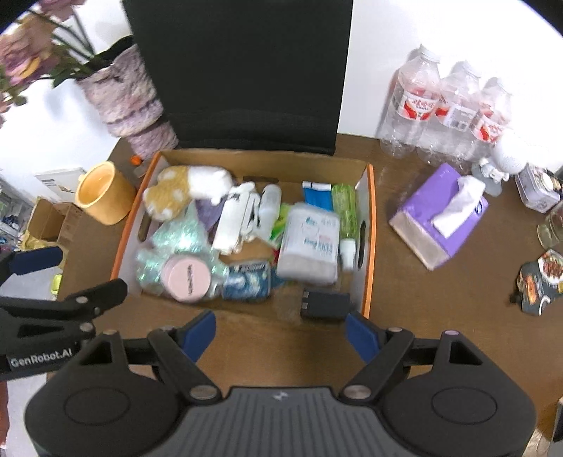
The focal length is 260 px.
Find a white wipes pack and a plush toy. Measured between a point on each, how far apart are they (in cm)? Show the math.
White wipes pack: pixel (310, 243), depth ≈ 28.4 cm
Plush toy: pixel (183, 188), depth ≈ 34.2 cm
Gap in the image plane ≈ 18.7 cm
Depth gap = 34.2 - 28.4 = 5.8 cm
Distance = √(gap in the image plane² + depth gap²) = √(18.7² + 5.8²) = 19.6 cm
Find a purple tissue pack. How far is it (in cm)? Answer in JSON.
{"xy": [440, 214], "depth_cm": 28.3}
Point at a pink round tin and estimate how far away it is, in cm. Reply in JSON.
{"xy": [187, 278], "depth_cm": 29.5}
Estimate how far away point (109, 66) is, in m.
0.225
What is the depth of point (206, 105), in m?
0.298
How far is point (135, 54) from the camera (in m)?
0.246
